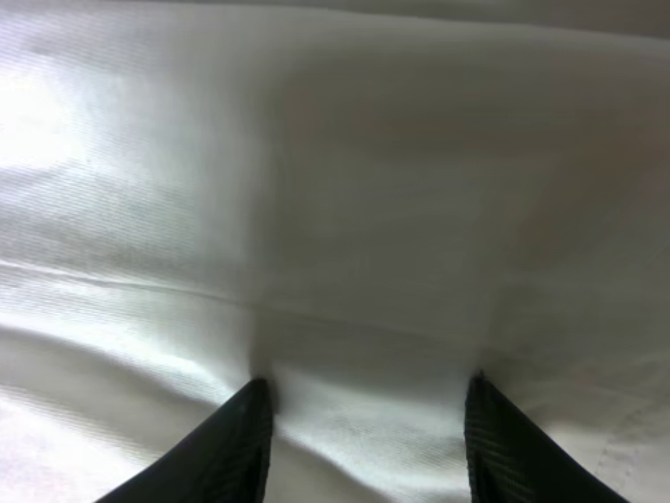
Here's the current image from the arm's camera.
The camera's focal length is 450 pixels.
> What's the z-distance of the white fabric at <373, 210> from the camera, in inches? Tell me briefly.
The white fabric at <373, 210> lies at roughly 3.2 in from the camera.
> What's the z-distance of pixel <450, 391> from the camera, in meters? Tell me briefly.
The depth of pixel <450, 391> is 0.094 m.
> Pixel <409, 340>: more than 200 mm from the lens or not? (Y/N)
N
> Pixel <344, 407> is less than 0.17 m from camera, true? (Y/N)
Y
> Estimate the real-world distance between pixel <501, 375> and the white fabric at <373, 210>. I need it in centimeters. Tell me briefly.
Between pixel <501, 375> and the white fabric at <373, 210>, the distance is 4.4 cm.
